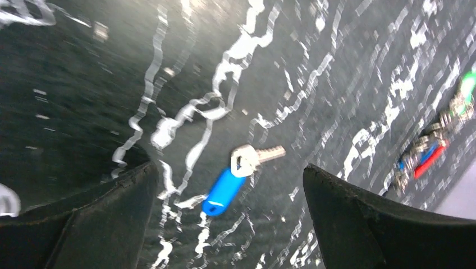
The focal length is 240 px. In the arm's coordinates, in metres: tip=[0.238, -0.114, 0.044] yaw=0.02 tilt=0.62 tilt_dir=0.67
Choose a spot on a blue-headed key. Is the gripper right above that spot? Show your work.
Blue-headed key: at (248, 157)
Spot straight below the gripper: (210, 144)
Offset right in the picture ≈ 0.032 m
Offset up in the picture ≈ -0.021 m
Picture right, in the arm's axes = (cos(yaw), sin(yaw)) = (cos(0.02), sin(0.02)) = (1.000, 0.020)
Picture up, in the arm's axes = (-sin(yaw), cos(yaw)) = (-0.020, 1.000)
Move = offset right · picture right + offset up · picture up = 0.032 · (1.000, 0.020) + (-0.021) · (-0.020, 1.000) = (0.032, -0.020) m
Target = tip + move = (0.238, -0.114) + (0.032, -0.020) = (0.270, -0.134) m
Length of the move = √(0.032² + (-0.020)²) = 0.038 m
Lined up (within 0.02 m)? 0.038 ≥ 0.02, so no
